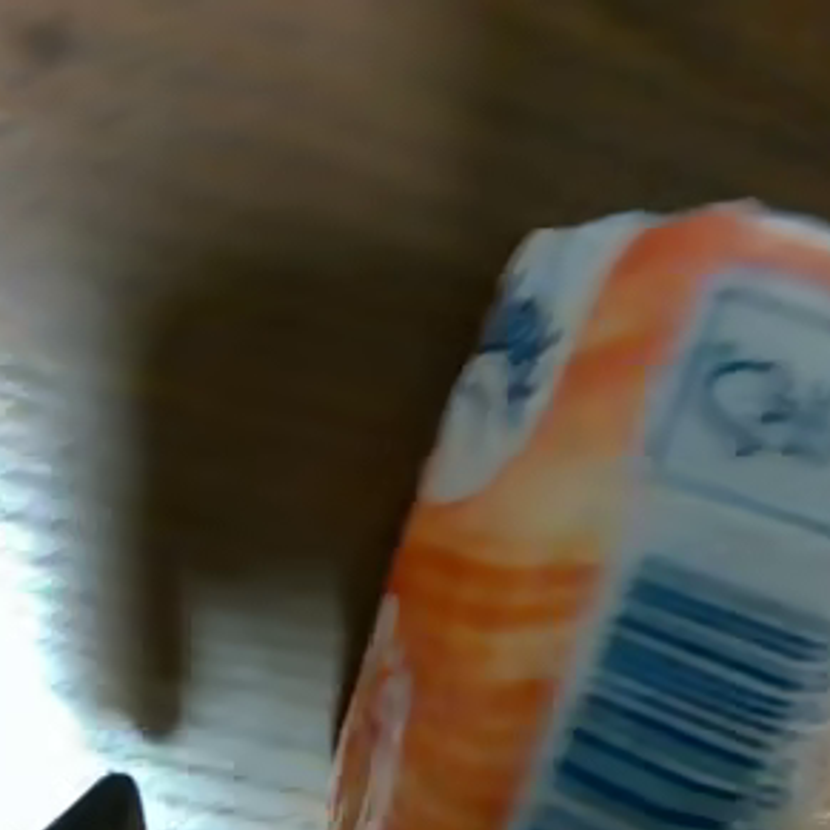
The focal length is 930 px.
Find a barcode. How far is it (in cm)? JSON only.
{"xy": [717, 671], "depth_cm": 5.4}
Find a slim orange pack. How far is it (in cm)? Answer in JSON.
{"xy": [774, 412], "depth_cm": 5.2}
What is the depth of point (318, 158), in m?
0.092
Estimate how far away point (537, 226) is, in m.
0.097
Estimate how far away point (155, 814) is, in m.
0.110
